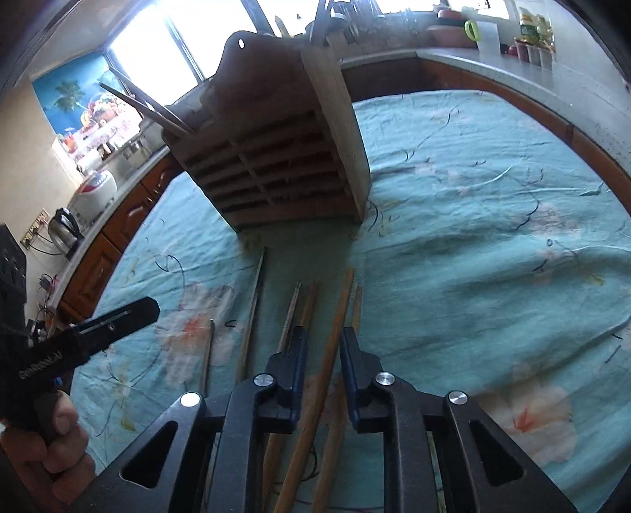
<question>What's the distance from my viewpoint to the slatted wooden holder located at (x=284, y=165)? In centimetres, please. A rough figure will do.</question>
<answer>16 centimeters</answer>
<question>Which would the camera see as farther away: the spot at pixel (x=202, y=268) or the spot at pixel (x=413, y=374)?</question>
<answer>The spot at pixel (x=202, y=268)</answer>
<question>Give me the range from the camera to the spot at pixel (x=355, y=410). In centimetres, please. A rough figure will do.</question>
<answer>7 centimeters</answer>
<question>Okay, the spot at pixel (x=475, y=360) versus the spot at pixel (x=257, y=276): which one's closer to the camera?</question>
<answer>The spot at pixel (x=475, y=360)</answer>
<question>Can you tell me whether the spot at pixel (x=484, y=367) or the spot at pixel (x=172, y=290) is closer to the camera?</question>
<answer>The spot at pixel (x=484, y=367)</answer>
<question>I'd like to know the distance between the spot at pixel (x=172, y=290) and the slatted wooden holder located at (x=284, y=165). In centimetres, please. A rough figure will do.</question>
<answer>18 centimeters</answer>
